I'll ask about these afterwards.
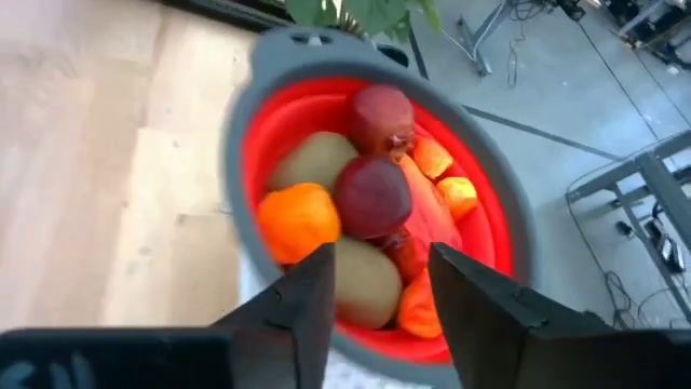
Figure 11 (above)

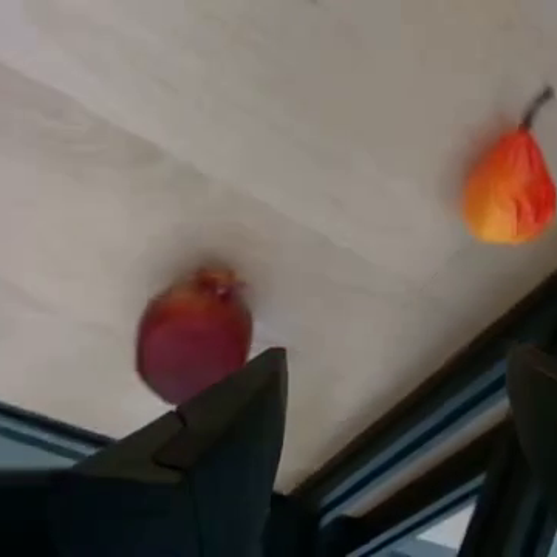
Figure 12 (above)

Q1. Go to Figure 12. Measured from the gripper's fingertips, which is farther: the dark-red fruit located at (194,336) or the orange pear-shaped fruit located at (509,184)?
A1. the dark-red fruit

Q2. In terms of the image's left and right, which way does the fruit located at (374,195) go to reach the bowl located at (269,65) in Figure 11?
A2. left

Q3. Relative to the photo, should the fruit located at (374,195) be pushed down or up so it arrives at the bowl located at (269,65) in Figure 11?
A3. up

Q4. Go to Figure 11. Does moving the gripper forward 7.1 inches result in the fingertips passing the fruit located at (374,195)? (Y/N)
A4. Y

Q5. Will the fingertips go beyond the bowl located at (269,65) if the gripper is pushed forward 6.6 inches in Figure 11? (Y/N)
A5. Y

